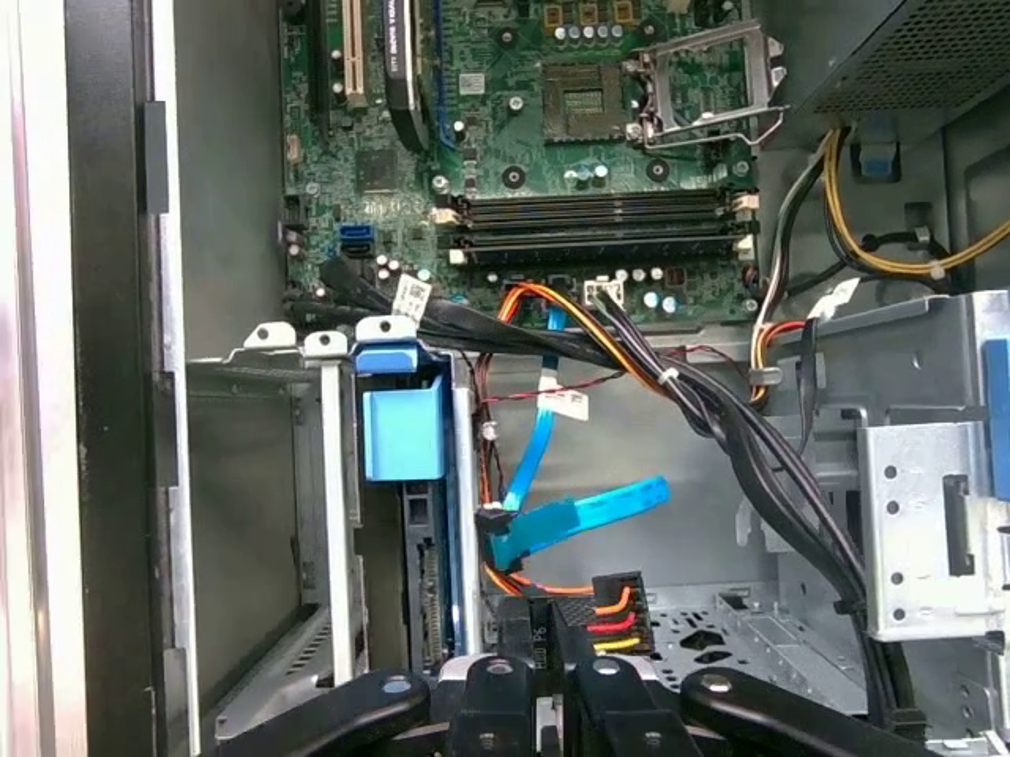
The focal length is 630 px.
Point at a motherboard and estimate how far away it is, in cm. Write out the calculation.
Position in the image: (464, 156)
Endpoints: (286, 164), (753, 164)
Apparent span = 753 - 286 = 467 px
Real span ~ 24.3 cm
Depth = focal length * real span / apparent span = 630 * 24.3 / 467 = 32.8 cm
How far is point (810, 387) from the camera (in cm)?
25.4
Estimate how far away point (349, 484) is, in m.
0.19
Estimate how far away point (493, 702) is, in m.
0.10
